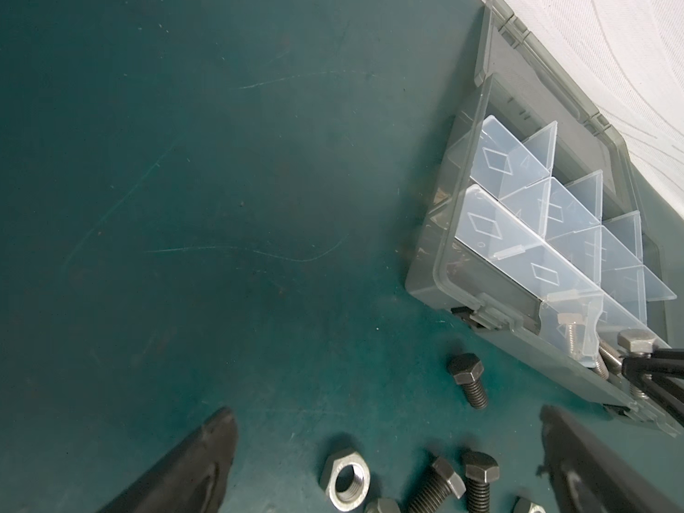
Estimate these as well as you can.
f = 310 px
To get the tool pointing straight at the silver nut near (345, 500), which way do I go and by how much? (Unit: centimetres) 2.1 centimetres to the left and 9.4 centimetres down, roughly.
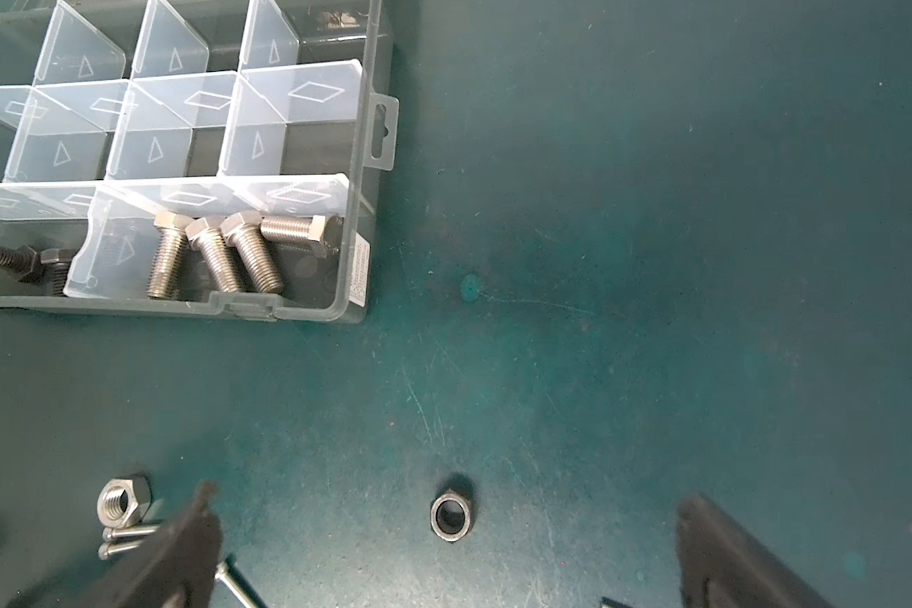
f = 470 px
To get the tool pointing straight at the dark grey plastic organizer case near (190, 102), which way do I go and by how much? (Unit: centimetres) 16.2 centimetres to the left and 3.5 centimetres up, roughly.
